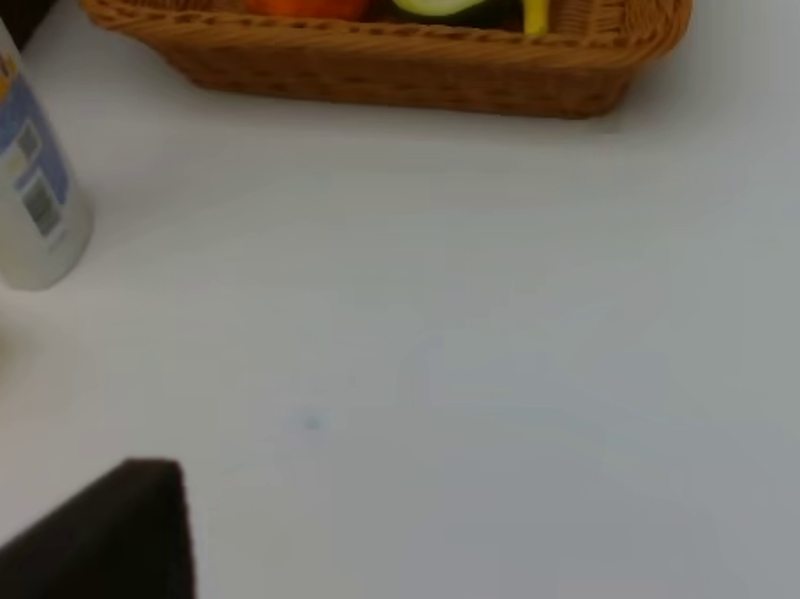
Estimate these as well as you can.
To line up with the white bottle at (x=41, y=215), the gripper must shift left.
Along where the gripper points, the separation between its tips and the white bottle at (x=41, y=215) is 33.3 cm.
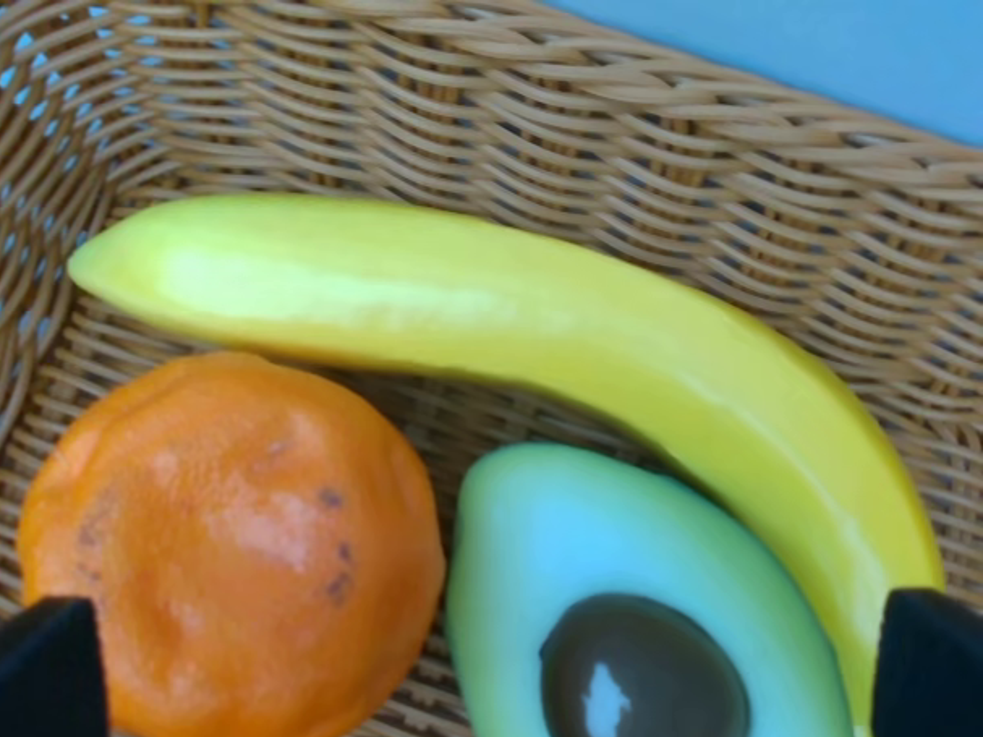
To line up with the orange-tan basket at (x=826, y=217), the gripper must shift right.
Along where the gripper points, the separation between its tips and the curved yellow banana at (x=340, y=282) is 7.7 cm.
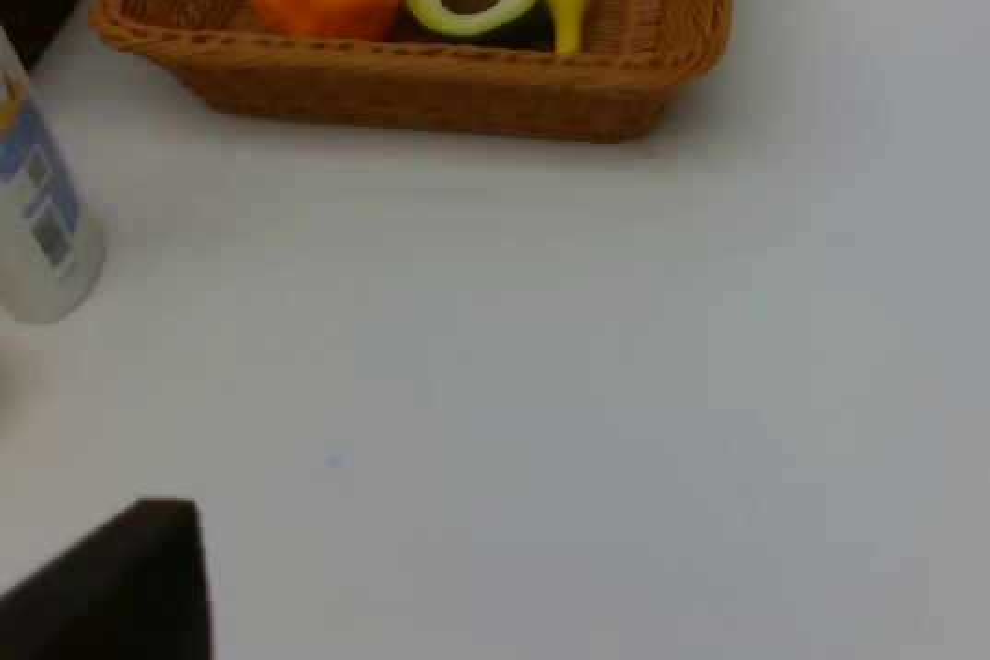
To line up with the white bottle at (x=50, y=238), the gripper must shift left.
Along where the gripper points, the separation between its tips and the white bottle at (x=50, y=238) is 33.3 cm.
